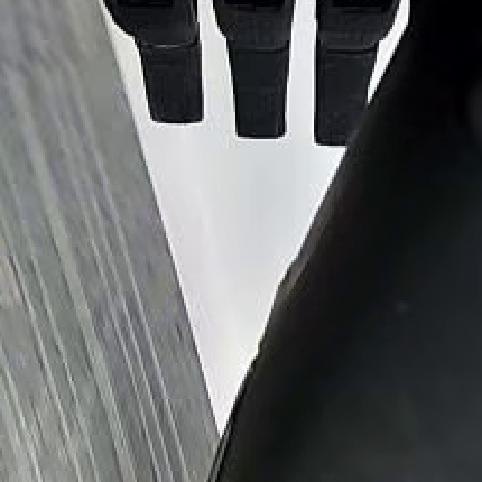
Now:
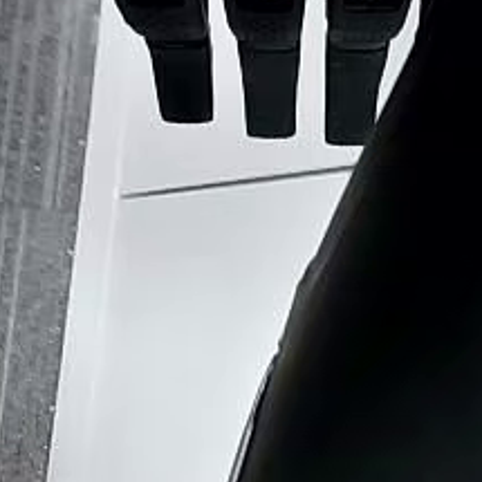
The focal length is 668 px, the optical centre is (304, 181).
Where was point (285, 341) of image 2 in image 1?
on the gripper
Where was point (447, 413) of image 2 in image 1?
on the gripper
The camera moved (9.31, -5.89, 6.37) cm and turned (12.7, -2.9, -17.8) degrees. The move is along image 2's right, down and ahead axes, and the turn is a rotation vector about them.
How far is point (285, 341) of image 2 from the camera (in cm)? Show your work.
In image 1: it moves with the camera, so can't triangulate
Depth ≈ 7.6 cm
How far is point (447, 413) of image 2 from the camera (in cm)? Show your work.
In image 1: it moves with the camera, so can't triangulate
Depth ≈ 6.4 cm
